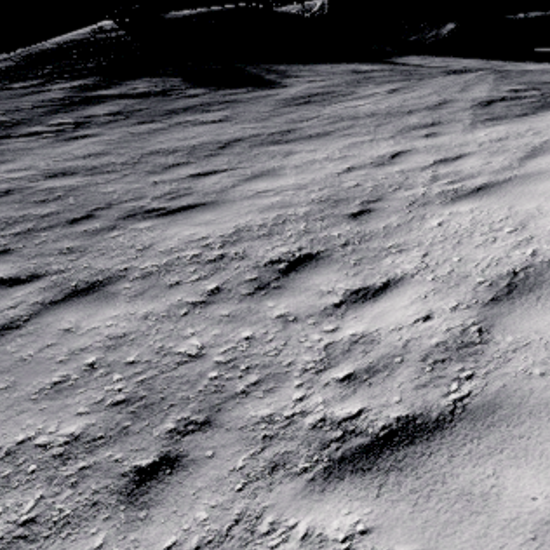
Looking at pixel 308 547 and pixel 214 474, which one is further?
pixel 214 474

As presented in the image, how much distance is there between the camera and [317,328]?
168 inches

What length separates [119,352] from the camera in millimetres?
4484

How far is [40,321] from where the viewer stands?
17.5 feet

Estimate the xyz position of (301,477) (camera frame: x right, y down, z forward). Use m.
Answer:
(0.15, 1.06, 2.80)

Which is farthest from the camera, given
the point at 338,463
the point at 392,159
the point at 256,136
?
the point at 256,136

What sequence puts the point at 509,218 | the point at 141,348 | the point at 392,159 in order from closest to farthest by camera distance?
the point at 141,348 → the point at 509,218 → the point at 392,159

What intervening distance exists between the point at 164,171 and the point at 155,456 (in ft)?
25.1

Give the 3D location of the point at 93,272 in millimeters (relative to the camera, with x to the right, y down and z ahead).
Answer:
(-1948, 7, 6308)

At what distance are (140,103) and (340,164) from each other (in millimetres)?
10221

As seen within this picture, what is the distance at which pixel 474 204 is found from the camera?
226 inches

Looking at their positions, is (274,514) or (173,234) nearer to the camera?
(274,514)

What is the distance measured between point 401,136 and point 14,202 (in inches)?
256

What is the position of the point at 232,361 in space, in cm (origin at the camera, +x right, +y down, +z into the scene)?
(-30, 64, 406)

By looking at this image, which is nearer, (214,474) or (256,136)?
(214,474)

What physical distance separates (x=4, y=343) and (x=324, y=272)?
2877 millimetres

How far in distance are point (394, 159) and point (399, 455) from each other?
6512 mm

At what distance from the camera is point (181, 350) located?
4330 millimetres

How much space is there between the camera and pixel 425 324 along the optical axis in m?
3.83

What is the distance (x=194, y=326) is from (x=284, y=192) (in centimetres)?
366

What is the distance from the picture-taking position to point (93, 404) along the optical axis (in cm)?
388

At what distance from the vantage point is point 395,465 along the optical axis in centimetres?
265

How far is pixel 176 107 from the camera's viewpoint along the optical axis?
16292 millimetres
